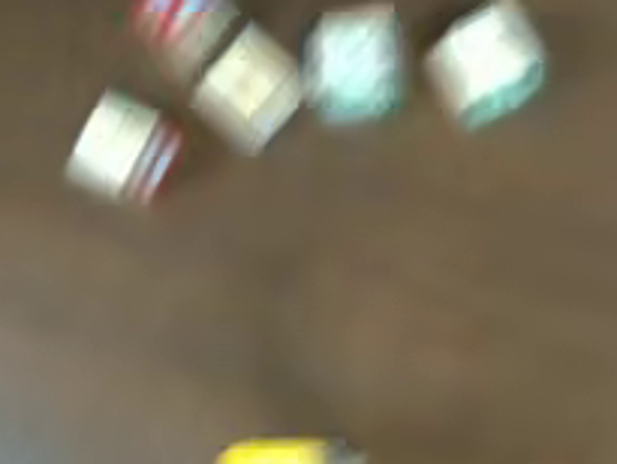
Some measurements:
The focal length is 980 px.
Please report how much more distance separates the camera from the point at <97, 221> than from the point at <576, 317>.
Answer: 0.065 m
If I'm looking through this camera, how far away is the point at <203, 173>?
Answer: 0.430 m
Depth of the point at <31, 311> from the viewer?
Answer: 0.438 m
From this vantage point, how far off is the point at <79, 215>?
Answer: 0.442 m
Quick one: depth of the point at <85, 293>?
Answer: 0.433 m
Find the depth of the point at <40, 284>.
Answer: 0.440 m
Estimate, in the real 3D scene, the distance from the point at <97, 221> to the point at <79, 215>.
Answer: 0.010 m
